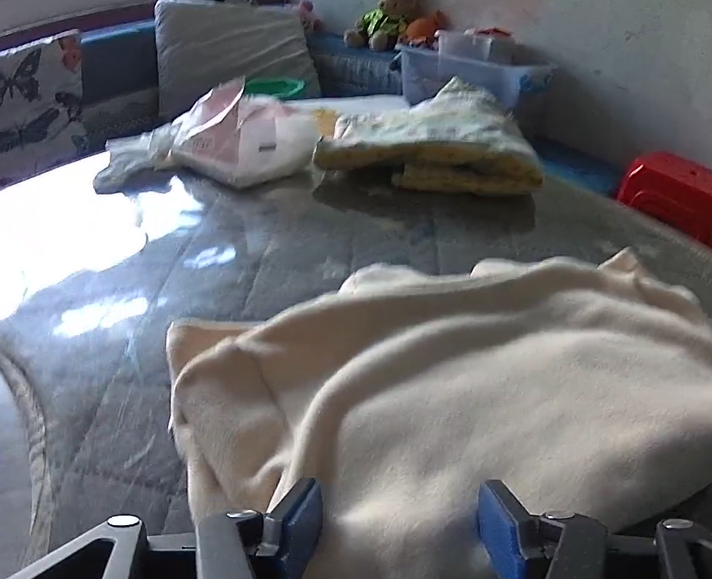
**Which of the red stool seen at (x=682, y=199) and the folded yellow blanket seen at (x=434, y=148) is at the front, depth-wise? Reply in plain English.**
Should be the folded yellow blanket.

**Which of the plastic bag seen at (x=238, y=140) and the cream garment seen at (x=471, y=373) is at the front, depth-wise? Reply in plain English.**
Should be the cream garment.

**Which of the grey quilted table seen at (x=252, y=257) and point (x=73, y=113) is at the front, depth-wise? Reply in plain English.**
Should be the grey quilted table seen at (x=252, y=257).

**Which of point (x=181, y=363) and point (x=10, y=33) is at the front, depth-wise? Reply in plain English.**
Should be point (x=181, y=363).

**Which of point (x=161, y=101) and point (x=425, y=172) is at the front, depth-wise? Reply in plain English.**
Should be point (x=425, y=172).

